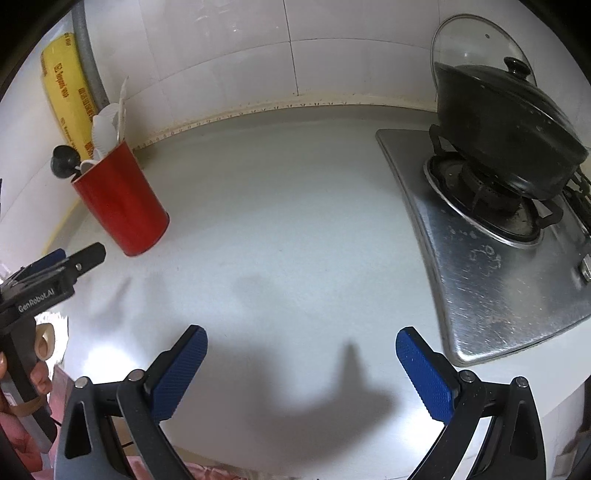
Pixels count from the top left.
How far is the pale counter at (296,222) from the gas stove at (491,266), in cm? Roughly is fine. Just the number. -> 21
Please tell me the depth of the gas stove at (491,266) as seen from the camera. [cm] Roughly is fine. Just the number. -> 16
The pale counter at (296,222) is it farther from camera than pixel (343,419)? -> yes
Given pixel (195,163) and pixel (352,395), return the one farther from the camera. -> pixel (195,163)
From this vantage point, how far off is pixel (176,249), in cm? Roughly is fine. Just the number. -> 25
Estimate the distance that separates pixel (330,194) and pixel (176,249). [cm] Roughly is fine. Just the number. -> 20
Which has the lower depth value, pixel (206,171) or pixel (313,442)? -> pixel (313,442)
